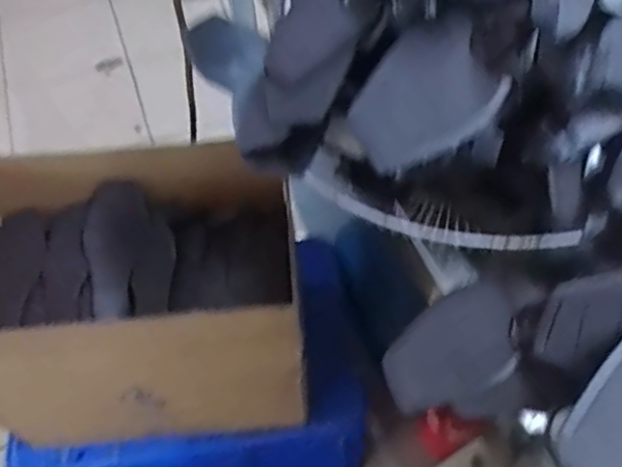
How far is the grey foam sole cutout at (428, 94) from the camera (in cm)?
43.1
